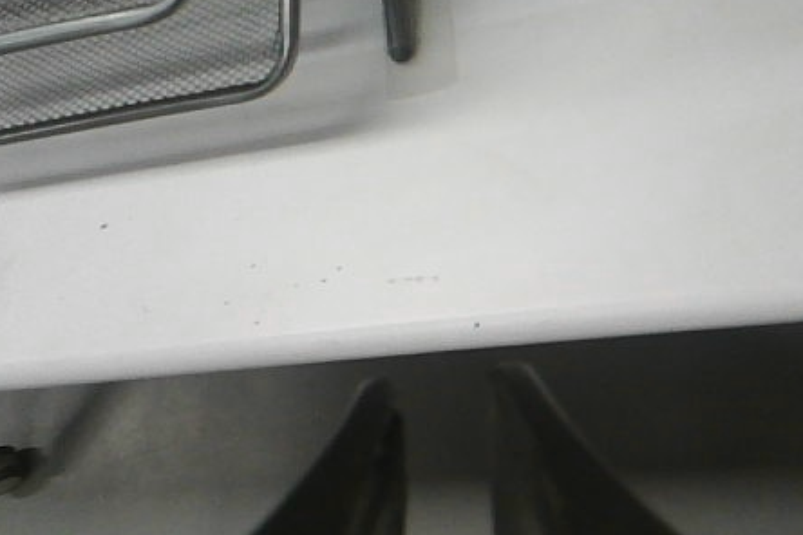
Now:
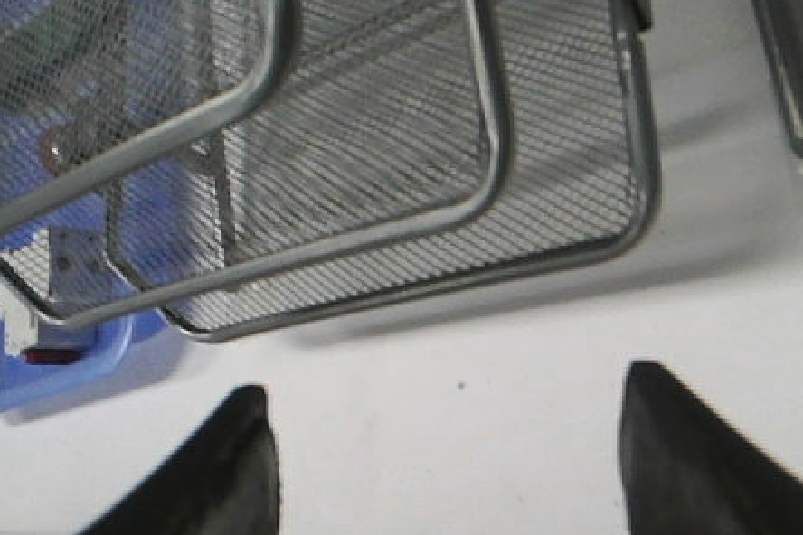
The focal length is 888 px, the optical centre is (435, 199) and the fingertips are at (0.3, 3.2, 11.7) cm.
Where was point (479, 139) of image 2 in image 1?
out of view
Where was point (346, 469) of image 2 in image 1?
out of view
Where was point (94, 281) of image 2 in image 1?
out of view
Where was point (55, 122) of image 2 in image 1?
out of view
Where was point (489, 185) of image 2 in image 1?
out of view
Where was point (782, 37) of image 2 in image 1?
out of view
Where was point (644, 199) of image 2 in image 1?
[285, 53]
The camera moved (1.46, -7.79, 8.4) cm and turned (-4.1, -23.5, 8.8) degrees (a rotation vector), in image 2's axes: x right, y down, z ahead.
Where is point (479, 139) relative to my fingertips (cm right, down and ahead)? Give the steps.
Match in image 1: out of view, so can't triangulate
Depth by eye ≈ 18.8 cm
Right of the camera = (x - centre x) * depth / focal length = (479 - 435) * 18.8 / 888 = 0.9 cm
Down from the camera = (y - centre y) * depth / focal length = (139 - 199) * 18.8 / 888 = -1.3 cm
Offset = (right, down, depth) - fingertips = (0.9, -1.3, 18.8) - (0.3, 3.2, 11.7) = (0.6, -4.5, 7.1) cm
Between the fingers? no
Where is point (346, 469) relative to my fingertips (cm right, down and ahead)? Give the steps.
Match in image 1: out of view, so can't triangulate
Depth by eye ≈ 36.9 cm
Right of the camera = (x - centre x) * depth / focal length = (346 - 435) * 36.9 / 888 = -3.7 cm
Down from the camera = (y - centre y) * depth / focal length = (469 - 199) * 36.9 / 888 = 11.2 cm
Offset = (right, down, depth) - fingertips = (-3.7, 11.2, 36.9) - (0.3, 3.2, 11.7) = (-4.0, 8.0, 25.2) cm
Between the fingers? no
